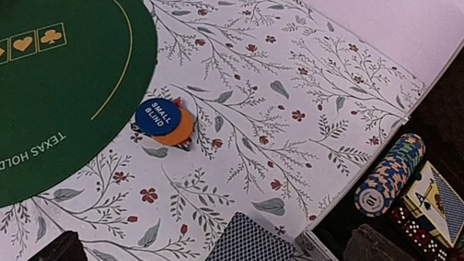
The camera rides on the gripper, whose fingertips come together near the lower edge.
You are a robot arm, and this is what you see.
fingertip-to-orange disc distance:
23.8 cm
